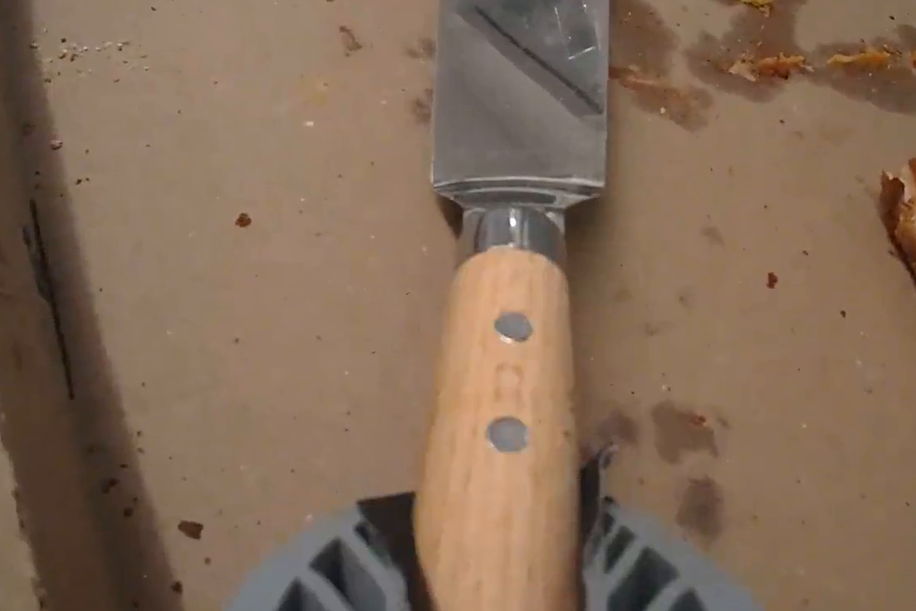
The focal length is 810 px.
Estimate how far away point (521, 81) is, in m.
0.184
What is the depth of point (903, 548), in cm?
17.1
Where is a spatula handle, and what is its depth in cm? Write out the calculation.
Location: (497, 515)
Edges: (424, 572), (579, 570)
Apparent size = sqrt((579 - 424)^2 + (572 - 570)^2) = 155 px
Actual size: about 1.9 cm
Distance = focal length * actual size / apparent size = 810 * 1.9 / 155 = 9.9 cm
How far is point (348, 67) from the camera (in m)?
0.222
